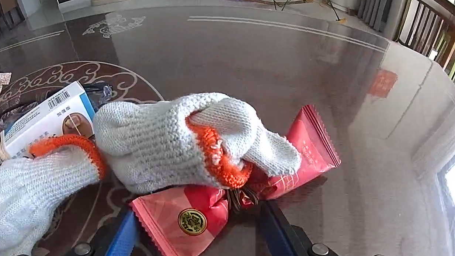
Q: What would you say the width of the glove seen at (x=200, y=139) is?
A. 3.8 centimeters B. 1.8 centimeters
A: A
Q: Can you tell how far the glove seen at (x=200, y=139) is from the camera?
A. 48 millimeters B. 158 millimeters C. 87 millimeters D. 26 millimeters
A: C
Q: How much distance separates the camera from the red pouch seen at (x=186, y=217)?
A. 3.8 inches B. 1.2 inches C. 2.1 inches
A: A
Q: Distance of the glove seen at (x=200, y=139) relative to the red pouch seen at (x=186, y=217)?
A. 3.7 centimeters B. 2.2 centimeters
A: A
